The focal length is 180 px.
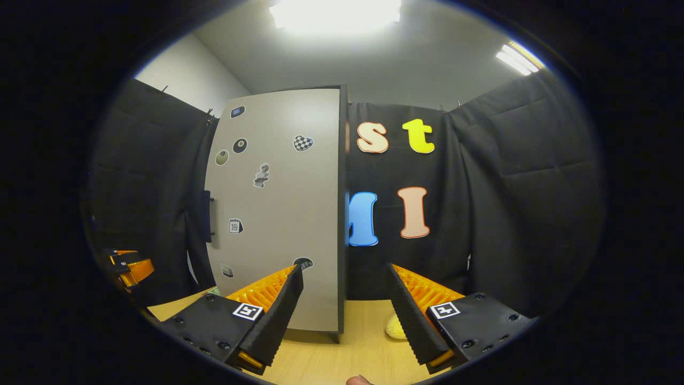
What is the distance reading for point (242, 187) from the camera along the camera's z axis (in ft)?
1.164

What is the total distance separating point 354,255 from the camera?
87.1cm

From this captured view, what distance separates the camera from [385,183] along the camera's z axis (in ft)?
3.003

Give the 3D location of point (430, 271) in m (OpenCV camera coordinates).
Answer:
(0.494, 0.479, 0.788)

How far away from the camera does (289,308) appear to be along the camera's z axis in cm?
9.3

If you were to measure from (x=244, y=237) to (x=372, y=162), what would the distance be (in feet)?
2.611

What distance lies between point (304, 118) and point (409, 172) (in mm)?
715

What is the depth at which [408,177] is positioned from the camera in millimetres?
905

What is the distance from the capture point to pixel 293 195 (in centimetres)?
34.9

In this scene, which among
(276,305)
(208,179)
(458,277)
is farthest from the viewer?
(458,277)

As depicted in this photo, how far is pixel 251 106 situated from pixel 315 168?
30.9 cm

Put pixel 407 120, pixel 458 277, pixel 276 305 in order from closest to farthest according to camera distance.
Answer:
pixel 276 305 < pixel 458 277 < pixel 407 120

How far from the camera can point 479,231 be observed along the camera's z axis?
0.654m

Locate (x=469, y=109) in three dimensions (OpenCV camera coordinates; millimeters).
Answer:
(823, -645, 748)

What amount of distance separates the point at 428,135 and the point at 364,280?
1070mm

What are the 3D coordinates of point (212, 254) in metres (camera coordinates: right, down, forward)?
(-0.348, 0.175, 0.334)

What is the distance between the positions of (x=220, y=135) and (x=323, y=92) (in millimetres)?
316

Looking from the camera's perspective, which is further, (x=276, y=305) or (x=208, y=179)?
(x=208, y=179)

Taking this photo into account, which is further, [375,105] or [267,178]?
[375,105]

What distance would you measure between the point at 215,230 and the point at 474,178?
1.122 m

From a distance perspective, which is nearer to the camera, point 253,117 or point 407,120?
point 253,117

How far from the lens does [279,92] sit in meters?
0.386

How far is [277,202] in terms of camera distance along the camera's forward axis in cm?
34.8
